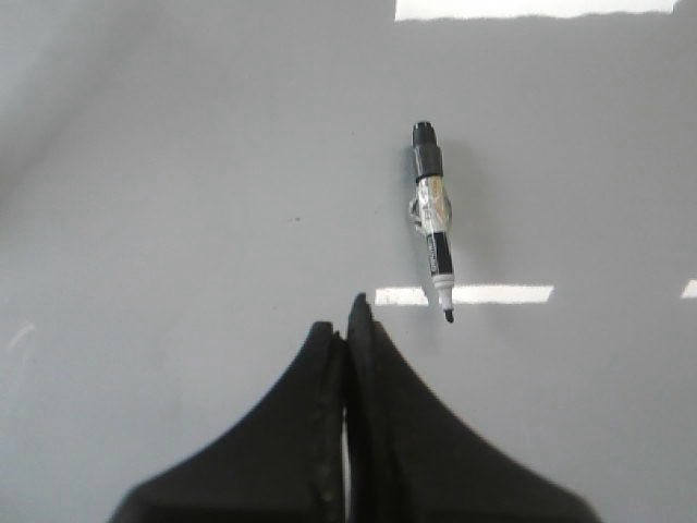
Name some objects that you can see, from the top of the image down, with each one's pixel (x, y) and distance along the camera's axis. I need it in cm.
- black and white marker: [430, 209], 36.1 cm
- white tape strip: [485, 293], 37.3 cm

